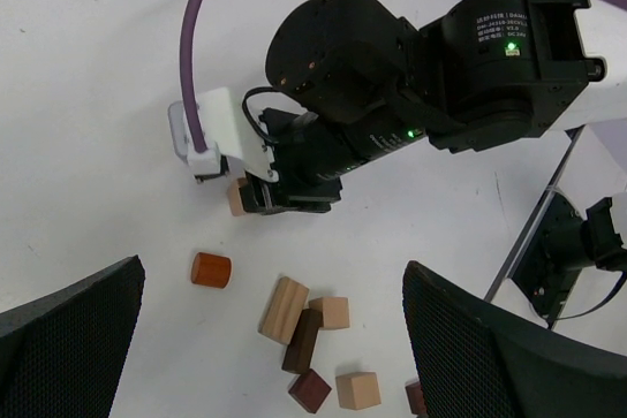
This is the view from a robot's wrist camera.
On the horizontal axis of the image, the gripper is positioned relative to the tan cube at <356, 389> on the left.
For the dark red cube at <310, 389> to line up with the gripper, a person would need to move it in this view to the left.
